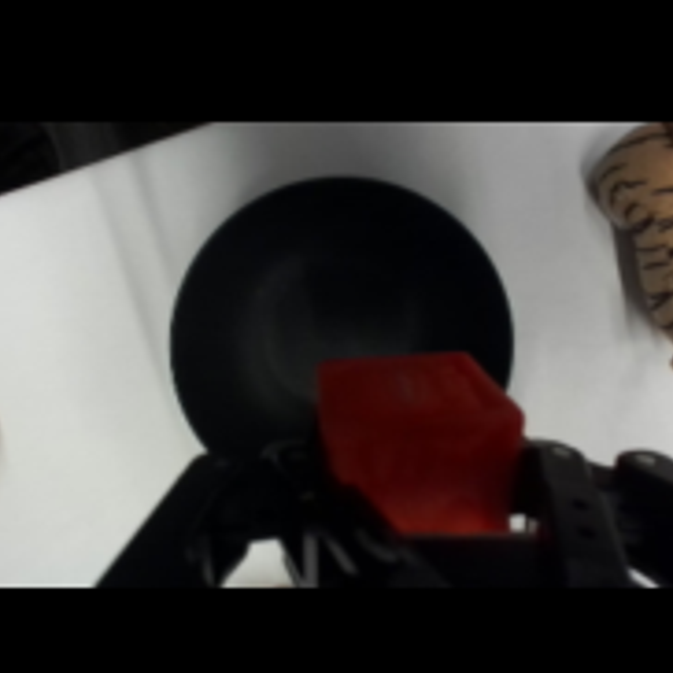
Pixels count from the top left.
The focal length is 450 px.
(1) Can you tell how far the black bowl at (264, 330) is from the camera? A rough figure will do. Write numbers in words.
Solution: twenty-nine centimetres
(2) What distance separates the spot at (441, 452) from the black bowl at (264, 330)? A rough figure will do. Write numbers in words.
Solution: nineteen centimetres
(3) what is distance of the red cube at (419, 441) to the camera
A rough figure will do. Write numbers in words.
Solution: eleven centimetres
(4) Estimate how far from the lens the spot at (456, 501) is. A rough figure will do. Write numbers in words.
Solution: twelve centimetres
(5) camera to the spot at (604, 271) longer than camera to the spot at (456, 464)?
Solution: yes
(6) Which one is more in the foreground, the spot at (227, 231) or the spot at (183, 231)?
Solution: the spot at (227, 231)
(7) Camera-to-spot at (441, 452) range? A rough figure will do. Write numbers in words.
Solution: twelve centimetres
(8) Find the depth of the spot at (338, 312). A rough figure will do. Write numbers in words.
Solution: twenty-nine centimetres
